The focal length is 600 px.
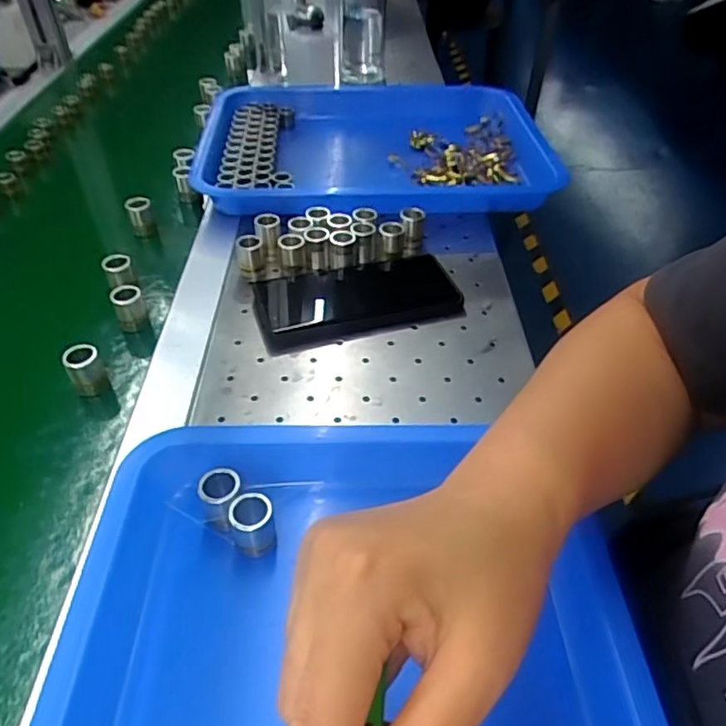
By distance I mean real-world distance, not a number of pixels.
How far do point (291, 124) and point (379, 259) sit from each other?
1.062 ft

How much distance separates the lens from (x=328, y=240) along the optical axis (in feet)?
1.688

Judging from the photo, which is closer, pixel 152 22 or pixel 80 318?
pixel 80 318

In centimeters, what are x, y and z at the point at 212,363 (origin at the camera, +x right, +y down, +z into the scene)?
(-11.1, 0.0, 43.9)

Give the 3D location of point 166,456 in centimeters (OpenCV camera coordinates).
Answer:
(-11.3, 5.4, 34.1)

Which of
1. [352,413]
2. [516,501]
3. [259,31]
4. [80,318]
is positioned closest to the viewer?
[516,501]

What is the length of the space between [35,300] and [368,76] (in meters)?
0.580

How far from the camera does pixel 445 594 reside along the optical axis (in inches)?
6.73

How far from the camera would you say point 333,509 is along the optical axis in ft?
1.157

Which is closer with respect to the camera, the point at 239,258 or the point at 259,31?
the point at 239,258

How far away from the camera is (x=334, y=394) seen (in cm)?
41.8

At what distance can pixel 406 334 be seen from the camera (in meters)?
0.468

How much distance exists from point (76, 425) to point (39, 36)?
2.648 feet

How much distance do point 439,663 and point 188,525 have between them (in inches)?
7.99

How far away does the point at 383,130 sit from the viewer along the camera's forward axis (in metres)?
0.780

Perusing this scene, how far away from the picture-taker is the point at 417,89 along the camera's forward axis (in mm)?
789

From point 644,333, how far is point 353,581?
22.4cm

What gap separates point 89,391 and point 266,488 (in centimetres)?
16.6

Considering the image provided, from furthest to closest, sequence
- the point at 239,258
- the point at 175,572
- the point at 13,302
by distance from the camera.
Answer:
the point at 13,302
the point at 239,258
the point at 175,572

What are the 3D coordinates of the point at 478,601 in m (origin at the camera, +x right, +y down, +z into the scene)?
(0.034, 0.069, 0.172)

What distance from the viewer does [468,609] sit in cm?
17.1

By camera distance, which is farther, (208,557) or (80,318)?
(80,318)

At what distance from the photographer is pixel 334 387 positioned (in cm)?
42.2
